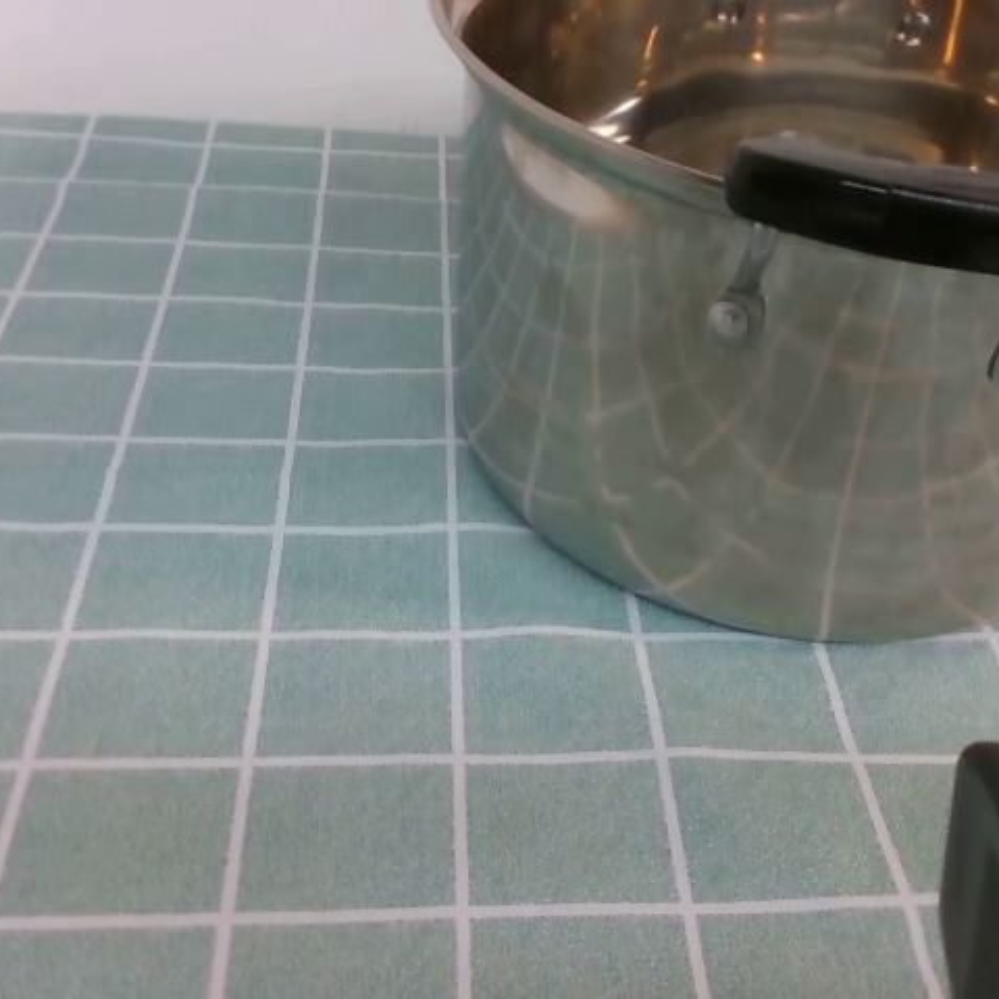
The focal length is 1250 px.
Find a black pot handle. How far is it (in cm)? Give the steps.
Pixel: (939, 217)
Edge pixels: (973, 269), (986, 172)
Span in the image = √((986 − 973)² + (269 − 172)²) = 98 px
True span ≈ 1.3 cm
Depth = focal length × true span ÷ span in the image = 1250 × 1.3 ÷ 98 = 16.6 cm
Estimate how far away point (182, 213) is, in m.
0.377
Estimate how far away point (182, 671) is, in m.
0.246
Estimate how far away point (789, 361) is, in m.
0.213
